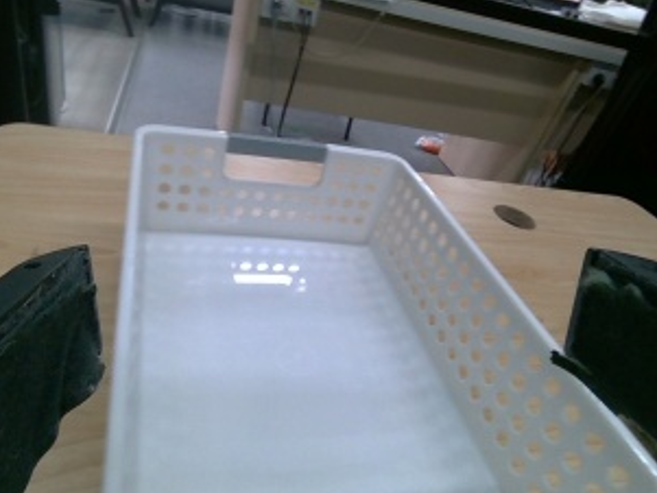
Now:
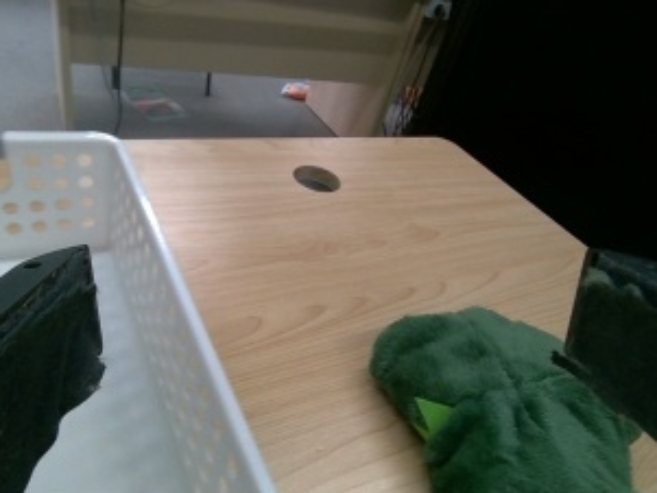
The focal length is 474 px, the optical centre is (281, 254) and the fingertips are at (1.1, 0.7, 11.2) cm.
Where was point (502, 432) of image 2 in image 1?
out of view
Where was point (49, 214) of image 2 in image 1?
[334, 209]
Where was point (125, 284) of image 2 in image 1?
[392, 271]
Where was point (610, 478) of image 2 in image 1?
out of view
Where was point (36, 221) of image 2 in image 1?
[323, 212]
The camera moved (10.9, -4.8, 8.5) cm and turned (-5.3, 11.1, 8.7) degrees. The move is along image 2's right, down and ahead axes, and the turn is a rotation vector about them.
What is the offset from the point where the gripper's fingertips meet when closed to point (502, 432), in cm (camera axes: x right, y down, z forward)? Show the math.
Match in image 1: out of view, so can't triangulate
Depth by eye ~ 23.1 cm
Right of the camera = (x - centre x) * depth / focal length = (502 - 281) * 23.1 / 474 = 10.8 cm
Down from the camera = (y - centre y) * depth / focal length = (432 - 254) * 23.1 / 474 = 8.7 cm
Offset = (right, down, depth) - fingertips = (10.8, 8.7, 23.1) - (1.1, 0.7, 11.2) = (9.7, 8.0, 11.9) cm
Would closing now pinch that exact spot? no
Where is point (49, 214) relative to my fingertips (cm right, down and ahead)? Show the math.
Match in image 1: (334, 209)
Lens distortion: small
Without the rotation = (334, 209) rotated by (5.3, -11.1, -8.7) degrees = (231, 164)
Disparity in x = 231 - 49 = 182 px
Pixels from centre = 231 - 281 = -50 px
Depth = (focal length * move right - pixels from centre * move ahead) / disparity = (474 * 10.9 - (-50) * 8.5) / 182 = (5166.6 - (-425)) / 182 = 5591.6 / 182 = 30.7 cm
Right of the camera = (x - centre x) * depth / focal length = (49 - 281) * 30.7 / 474 = -15.0 cm
Down from the camera = (y - centre y) * depth / focal length = (214 - 254) * 30.7 / 474 = -2.6 cm
Offset = (right, down, depth) - fingertips = (-15.0, -2.6, 30.7) - (1.1, 0.7, 11.2) = (-16.1, -3.3, 19.5) cm
Would closing now pinch that exact spot? no
